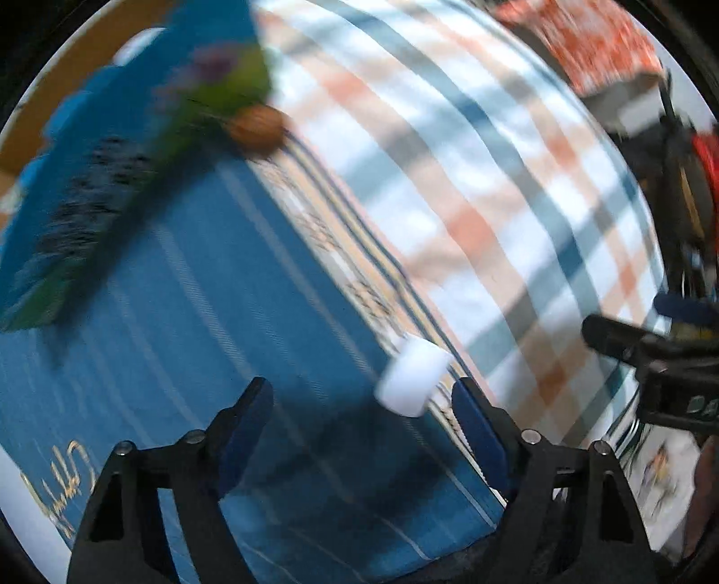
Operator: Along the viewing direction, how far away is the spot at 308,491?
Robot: Roughly 6.5 in.
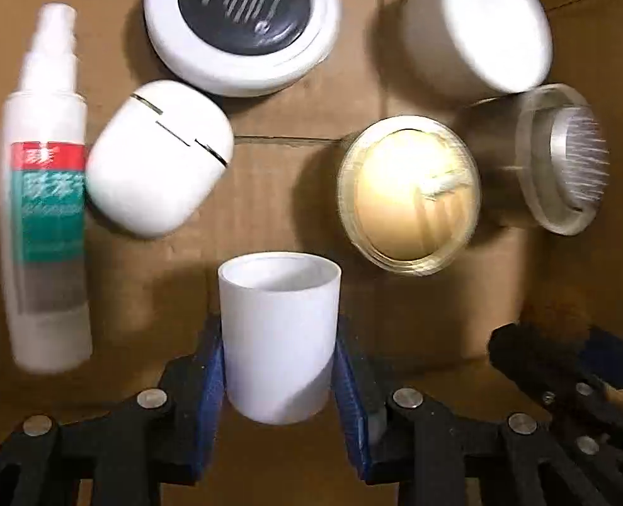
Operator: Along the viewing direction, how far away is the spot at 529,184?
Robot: Roughly 5.6 in.
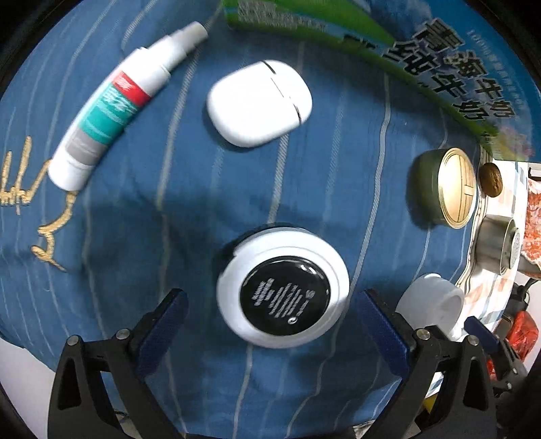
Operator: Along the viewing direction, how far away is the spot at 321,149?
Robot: Roughly 5.0 in.
